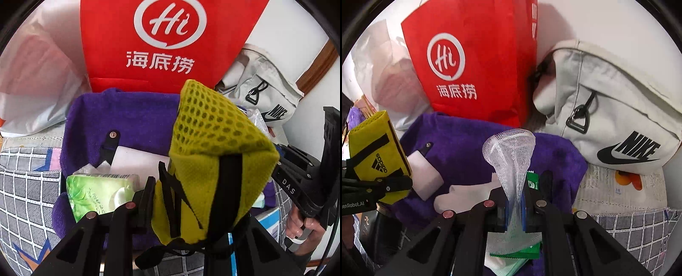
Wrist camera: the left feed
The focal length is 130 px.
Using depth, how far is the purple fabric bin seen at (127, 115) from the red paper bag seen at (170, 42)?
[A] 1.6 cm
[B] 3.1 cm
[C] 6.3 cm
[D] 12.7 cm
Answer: [D]
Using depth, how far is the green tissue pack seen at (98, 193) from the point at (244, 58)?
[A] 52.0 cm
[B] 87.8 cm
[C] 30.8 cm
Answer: [C]
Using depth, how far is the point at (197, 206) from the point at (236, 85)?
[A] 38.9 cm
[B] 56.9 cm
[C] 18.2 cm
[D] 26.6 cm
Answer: [D]
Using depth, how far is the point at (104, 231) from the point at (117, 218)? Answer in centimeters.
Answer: 1.7 cm
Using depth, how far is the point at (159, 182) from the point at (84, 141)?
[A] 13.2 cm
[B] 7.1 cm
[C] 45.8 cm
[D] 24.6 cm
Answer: [A]
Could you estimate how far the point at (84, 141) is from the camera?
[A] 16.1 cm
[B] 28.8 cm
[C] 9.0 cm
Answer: [A]
